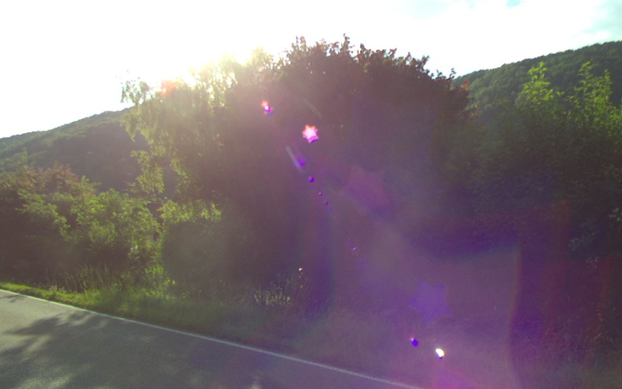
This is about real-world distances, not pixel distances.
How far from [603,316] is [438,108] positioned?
5.53 metres

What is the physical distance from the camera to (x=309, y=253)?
11.6 metres

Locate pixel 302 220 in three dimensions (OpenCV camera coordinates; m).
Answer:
(-0.18, 0.58, 11.65)

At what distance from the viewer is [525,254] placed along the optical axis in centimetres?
842

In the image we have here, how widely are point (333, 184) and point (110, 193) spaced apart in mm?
14180

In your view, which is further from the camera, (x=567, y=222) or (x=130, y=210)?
(x=130, y=210)

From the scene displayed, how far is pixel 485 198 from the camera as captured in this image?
9526 millimetres

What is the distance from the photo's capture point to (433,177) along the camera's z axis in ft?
33.4

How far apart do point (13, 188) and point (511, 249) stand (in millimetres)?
21349

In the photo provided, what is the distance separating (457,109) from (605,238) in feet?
17.6

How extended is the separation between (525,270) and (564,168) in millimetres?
1929

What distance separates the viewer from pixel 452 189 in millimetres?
9947

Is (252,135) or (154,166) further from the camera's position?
(154,166)

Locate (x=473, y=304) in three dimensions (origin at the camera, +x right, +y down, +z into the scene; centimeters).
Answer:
(314, 207, 966)

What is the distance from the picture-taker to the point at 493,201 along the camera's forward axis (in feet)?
28.0

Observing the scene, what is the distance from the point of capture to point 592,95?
875 cm

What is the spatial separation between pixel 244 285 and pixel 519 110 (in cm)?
832

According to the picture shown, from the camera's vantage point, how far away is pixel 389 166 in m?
11.1

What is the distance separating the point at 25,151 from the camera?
25.5 metres

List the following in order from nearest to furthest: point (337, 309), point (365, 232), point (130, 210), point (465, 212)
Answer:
point (465, 212) < point (365, 232) < point (337, 309) < point (130, 210)

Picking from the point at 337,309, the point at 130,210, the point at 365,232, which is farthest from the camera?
the point at 130,210

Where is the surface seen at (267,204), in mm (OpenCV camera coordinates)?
(-939, 229, 11353)

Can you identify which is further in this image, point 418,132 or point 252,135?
point 252,135
